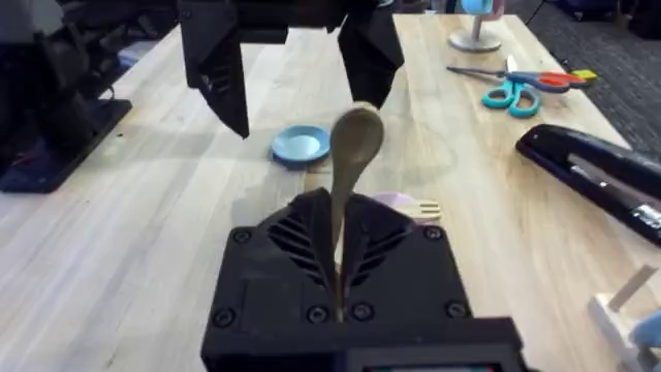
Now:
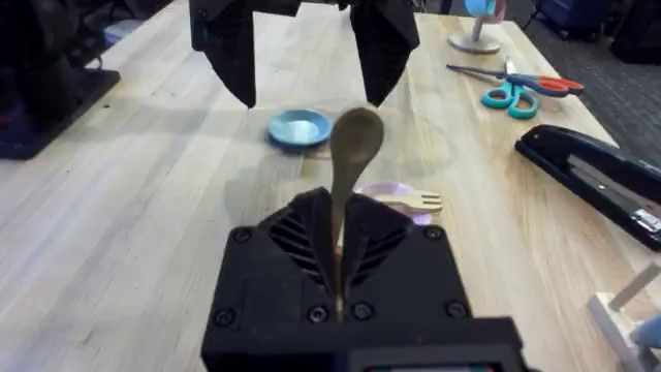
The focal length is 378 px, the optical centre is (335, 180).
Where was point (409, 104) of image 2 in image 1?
[409, 111]
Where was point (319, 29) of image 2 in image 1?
[317, 43]
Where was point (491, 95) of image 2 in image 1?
[491, 95]
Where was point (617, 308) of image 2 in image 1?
[616, 308]
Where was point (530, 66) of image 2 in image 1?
[532, 61]
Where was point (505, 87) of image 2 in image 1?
[506, 86]
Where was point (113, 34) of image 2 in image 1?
[127, 57]
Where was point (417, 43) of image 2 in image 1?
[402, 61]
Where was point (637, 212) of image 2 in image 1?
[640, 208]
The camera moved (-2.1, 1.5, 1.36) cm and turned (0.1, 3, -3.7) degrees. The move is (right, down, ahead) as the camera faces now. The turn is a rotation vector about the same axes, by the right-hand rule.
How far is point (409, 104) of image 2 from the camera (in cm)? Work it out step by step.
Same point in image 1: (409, 111)
Lens distortion: small
With the camera's turn undone = (409, 111) rotated by (-0.1, -3, 3.7) degrees = (393, 117)
Shift in x = 393 - 409 = -16 px
Pixels from centre = 393 - 335 = 58 px
Depth = (focal length · move right - pixels from centre · move ahead) / shift = (378 · (-2.1) - 58 · 1.36) / (-16) = (-793.8 - 78.88) / (-16) = -872.68 / (-16) = 54.5 cm
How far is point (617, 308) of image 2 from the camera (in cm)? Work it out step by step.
Same point in image 1: (616, 308)
Lens distortion: small
With the camera's turn undone = (616, 308) rotated by (-0.1, -3, 3.7) degrees = (578, 321)
Shift in x = 578 - 617 = -39 px
Pixels from centre = 578 - 335 = 243 px
Depth = (focal length · move right - pixels from centre · move ahead) / shift = (378 · (-2.1) - 243 · 1.36) / (-39) = (-793.8 - 330.48) / (-39) = -1124.28 / (-39) = 28.8 cm
